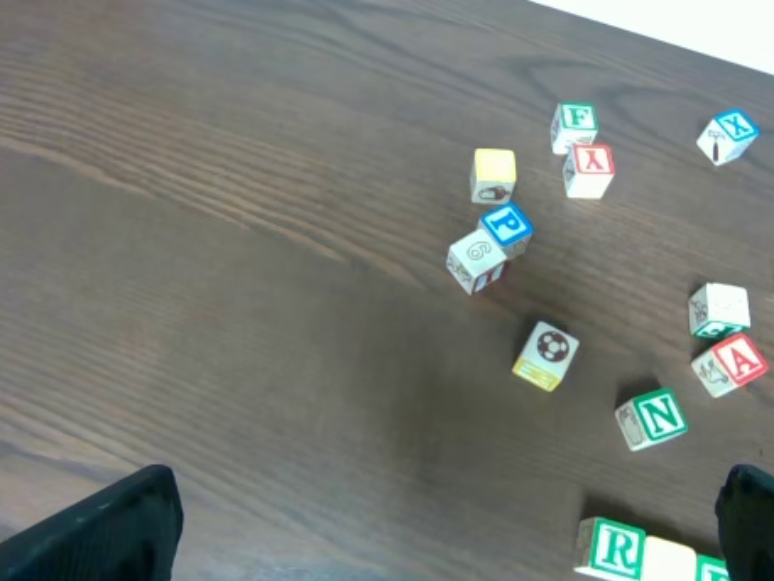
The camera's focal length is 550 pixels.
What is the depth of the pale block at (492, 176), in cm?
41.2
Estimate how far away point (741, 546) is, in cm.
8.5
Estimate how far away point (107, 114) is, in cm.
44.4
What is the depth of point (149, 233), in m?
0.400
